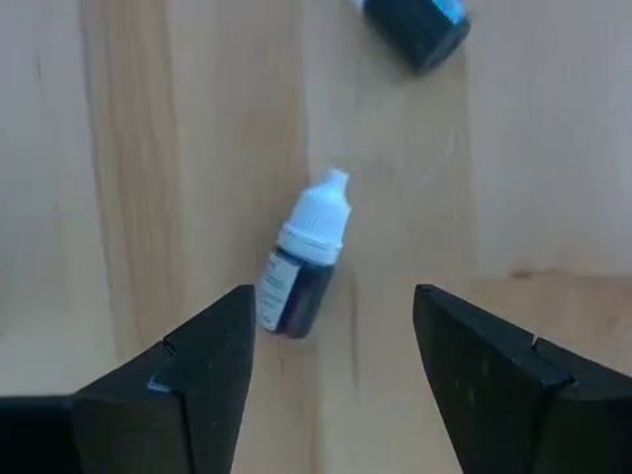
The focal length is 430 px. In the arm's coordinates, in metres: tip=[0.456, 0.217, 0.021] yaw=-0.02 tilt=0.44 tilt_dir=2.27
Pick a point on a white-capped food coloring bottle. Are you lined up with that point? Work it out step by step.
White-capped food coloring bottle: at (306, 258)
Going straight down, the gripper lands at: (359, 295)
Offset right in the picture: about -0.012 m
Offset up in the picture: about 0.012 m
Picture right, in the arm's axes = (cos(yaw), sin(yaw)) = (cos(-0.02), sin(-0.02)) = (1.000, -0.020)
Picture up, in the arm's axes = (-sin(yaw), cos(yaw)) = (0.020, 1.000)
Move = offset right * picture right + offset up * picture up = -0.012 * (1.000, -0.020) + 0.012 * (0.020, 1.000) = (-0.012, 0.012) m
Goal = tip + move = (0.456, 0.217) + (-0.012, 0.012) = (0.444, 0.229) m
Length of the move = sqrt((-0.012)^2 + 0.012^2) = 0.017 m
Lined up (within 0.02 m)? 0.017 < 0.02, so yes
